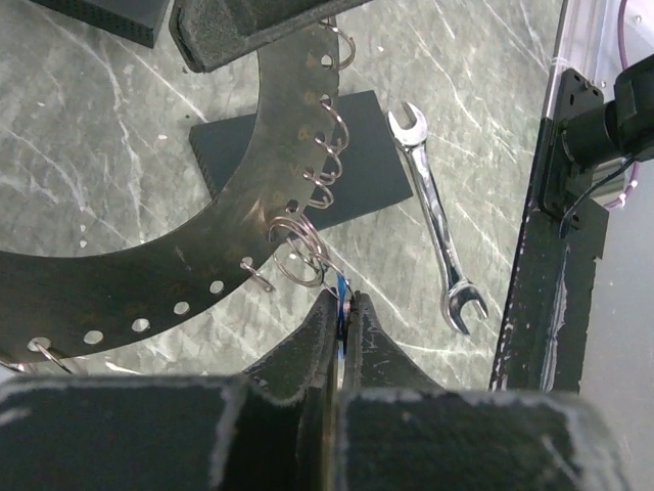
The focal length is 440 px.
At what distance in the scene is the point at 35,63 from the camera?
316mm

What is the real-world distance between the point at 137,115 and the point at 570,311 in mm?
458

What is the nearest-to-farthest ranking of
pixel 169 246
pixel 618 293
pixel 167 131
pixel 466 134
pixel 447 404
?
pixel 447 404 < pixel 169 246 < pixel 167 131 < pixel 466 134 < pixel 618 293

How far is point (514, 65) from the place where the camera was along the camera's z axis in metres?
0.495

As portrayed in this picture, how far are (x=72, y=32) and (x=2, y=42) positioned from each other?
41 millimetres

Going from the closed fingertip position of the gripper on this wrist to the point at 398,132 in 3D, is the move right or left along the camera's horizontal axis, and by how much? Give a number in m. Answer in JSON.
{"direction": "right", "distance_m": 0.059}

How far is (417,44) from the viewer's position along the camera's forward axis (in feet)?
1.457

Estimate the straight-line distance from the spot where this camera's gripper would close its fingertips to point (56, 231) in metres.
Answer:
0.242

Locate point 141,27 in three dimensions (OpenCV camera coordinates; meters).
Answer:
(-0.130, -0.154, 0.323)

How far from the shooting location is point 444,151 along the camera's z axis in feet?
1.427

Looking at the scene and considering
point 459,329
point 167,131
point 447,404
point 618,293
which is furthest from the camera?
point 618,293

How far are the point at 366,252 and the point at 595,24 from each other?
1.603ft

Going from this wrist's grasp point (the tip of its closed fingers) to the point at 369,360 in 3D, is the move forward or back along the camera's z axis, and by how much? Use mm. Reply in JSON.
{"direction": "back", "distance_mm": 63}

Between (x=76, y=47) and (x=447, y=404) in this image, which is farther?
(x=76, y=47)

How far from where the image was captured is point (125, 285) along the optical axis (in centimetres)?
12.4

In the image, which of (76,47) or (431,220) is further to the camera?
(431,220)

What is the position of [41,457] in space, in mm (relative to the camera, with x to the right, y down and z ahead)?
(-20, 15, 33)

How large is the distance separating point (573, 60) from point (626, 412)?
43.5 centimetres

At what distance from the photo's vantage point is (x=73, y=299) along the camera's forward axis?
0.117m

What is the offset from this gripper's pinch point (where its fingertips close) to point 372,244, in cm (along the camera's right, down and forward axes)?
(3.3, -1.9, 24.0)

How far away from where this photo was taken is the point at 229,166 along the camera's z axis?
32.6 cm

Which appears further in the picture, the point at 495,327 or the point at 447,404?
the point at 495,327

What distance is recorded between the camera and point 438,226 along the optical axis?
0.413 metres

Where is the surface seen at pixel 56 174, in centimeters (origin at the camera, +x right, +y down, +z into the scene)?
(-17.9, -4.7, 30.9)

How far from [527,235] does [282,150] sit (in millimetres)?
388

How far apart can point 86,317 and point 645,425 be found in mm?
601

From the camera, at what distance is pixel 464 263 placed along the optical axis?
42.2 centimetres
